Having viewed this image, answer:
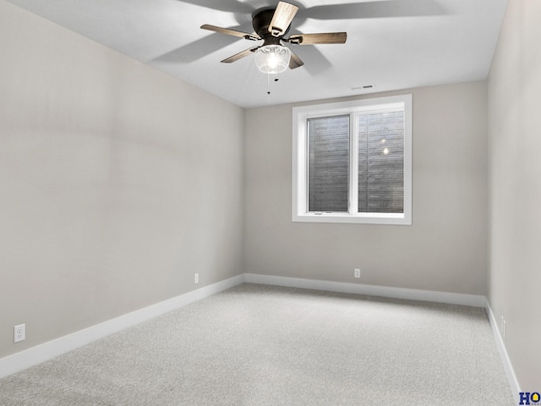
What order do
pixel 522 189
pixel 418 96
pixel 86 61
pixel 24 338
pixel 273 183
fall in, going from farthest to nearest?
pixel 273 183 → pixel 418 96 → pixel 86 61 → pixel 24 338 → pixel 522 189

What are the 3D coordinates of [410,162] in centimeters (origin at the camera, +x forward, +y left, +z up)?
(464, -168, 49)

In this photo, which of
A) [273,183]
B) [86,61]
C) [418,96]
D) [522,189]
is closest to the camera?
[522,189]

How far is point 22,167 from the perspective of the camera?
267 centimetres

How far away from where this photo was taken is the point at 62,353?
9.64 ft

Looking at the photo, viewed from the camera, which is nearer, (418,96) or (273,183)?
(418,96)

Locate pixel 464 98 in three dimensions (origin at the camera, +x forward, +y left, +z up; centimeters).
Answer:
(438, -220, 119)

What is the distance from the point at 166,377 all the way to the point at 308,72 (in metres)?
3.14

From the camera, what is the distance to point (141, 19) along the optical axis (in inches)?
113

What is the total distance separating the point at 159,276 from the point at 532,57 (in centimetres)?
355

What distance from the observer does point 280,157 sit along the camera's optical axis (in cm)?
540

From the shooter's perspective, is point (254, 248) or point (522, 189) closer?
point (522, 189)

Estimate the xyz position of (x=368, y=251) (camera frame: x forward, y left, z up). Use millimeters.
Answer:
(4856, -1238, -614)

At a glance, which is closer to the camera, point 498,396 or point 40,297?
point 498,396

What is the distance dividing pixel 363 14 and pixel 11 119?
2.61 m

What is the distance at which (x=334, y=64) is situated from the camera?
3776 mm

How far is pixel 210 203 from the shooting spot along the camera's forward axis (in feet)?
15.8

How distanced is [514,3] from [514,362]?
2202 mm

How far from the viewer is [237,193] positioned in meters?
5.43

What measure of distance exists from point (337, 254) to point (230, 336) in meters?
2.15

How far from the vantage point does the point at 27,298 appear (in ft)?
8.89

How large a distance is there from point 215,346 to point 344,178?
2.98 metres

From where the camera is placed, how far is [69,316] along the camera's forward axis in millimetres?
3031
